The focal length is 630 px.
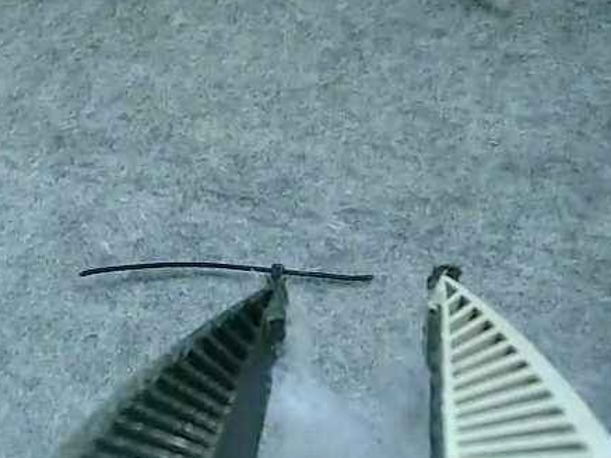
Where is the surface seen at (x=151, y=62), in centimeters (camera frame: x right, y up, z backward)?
(-6.7, 7.3, -27.4)

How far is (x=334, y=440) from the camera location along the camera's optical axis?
0.685 ft

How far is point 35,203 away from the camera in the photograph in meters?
0.26

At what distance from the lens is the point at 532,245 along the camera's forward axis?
0.22m

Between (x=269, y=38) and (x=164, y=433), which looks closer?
(x=164, y=433)

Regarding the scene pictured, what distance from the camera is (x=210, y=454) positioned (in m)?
0.09

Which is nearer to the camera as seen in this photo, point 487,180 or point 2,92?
point 487,180

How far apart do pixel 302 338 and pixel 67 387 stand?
0.288 feet

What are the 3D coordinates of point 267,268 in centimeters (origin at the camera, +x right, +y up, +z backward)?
(-1.4, -1.5, -23.1)

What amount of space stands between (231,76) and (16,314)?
0.420 feet

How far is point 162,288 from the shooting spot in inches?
9.36

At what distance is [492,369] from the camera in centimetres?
9.7

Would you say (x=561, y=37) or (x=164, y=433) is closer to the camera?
(x=164, y=433)

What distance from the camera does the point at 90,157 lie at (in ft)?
0.86

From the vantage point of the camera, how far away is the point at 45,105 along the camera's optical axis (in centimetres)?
27.7

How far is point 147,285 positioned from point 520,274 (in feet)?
0.44

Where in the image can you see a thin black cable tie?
[181, 266]

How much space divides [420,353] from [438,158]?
7.2 cm
